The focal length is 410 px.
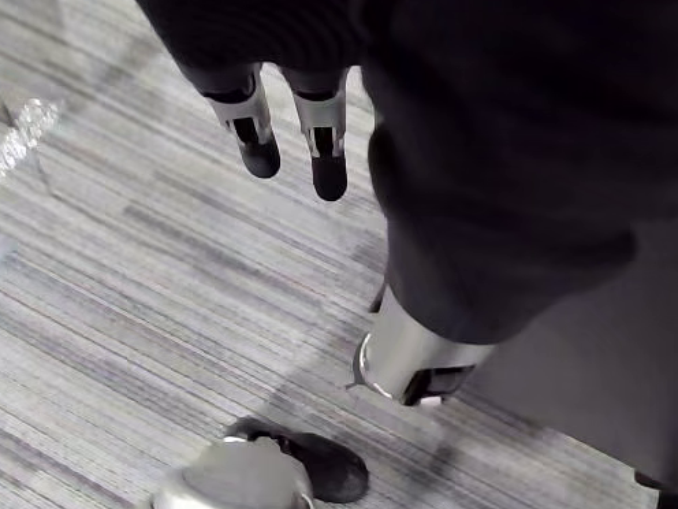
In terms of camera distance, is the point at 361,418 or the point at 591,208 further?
the point at 361,418

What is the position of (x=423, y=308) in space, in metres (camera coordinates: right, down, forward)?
(0.025, 0.016, 0.120)

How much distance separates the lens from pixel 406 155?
0.072 m

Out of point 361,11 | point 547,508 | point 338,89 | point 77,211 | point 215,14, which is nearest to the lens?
point 361,11

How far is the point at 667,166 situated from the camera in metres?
0.063

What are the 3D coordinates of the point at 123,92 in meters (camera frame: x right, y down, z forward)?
(-0.344, -0.261, 0.707)

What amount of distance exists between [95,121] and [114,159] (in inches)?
3.00

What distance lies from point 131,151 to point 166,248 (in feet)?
0.561

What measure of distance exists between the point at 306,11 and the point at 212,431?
58.4cm

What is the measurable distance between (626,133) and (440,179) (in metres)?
0.029

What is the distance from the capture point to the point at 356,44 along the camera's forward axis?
3.15 inches

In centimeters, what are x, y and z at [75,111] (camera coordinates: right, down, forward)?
(-41.0, -22.4, 69.6)

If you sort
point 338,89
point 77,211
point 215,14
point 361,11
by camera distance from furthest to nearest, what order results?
point 77,211 > point 338,89 > point 215,14 > point 361,11

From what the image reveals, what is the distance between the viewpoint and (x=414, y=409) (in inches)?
22.61

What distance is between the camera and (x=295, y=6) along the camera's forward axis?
0.248ft

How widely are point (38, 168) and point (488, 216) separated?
0.766 m

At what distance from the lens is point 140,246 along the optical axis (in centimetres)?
63.4

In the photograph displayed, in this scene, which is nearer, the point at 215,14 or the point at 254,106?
the point at 215,14

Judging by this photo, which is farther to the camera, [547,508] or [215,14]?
[547,508]

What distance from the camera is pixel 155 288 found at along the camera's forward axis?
0.617 m

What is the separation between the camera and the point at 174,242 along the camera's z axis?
0.635 m

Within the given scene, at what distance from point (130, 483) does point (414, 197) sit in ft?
2.041

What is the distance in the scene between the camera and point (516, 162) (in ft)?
0.220
